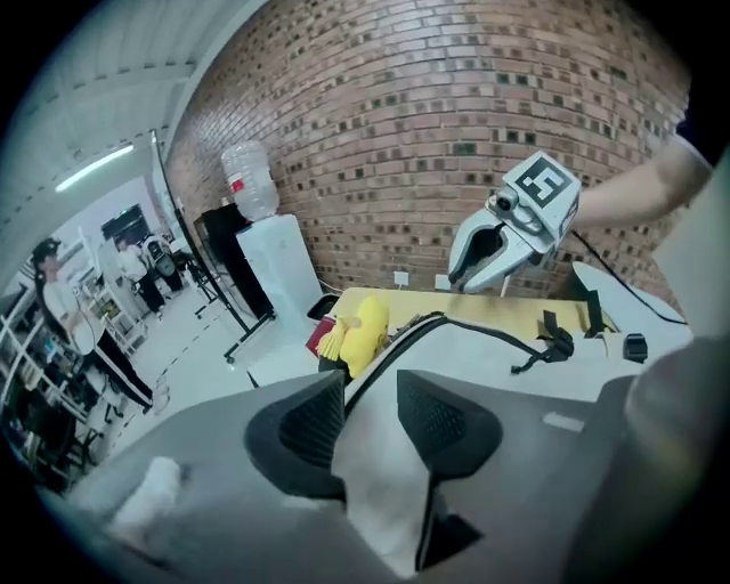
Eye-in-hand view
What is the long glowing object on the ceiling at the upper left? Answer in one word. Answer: Light
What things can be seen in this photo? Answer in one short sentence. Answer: A brick wall, a water dispenser, a yellow plush-like object, a pale bag with black straps, grippers and several people are in view.
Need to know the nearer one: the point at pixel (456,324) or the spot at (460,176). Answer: point at pixel (456,324)
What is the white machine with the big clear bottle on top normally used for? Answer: Dispensing drinking water
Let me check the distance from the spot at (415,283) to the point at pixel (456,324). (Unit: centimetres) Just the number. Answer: 83
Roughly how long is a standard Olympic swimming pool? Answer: 50 metres
